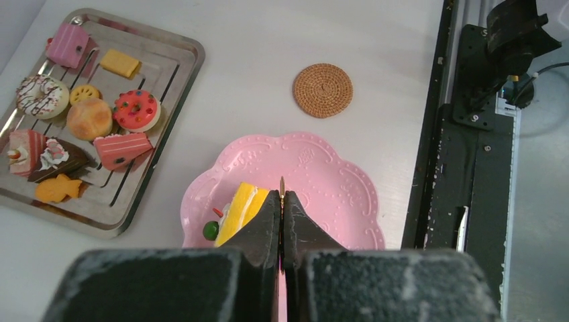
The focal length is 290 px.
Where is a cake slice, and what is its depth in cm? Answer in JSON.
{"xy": [119, 147], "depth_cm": 42.5}
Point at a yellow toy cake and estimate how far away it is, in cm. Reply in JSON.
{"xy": [231, 224], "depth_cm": 20.6}
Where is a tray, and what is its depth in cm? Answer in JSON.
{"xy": [97, 214], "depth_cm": 42.9}
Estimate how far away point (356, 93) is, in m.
0.491
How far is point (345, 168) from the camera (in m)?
0.239
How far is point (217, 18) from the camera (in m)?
0.522
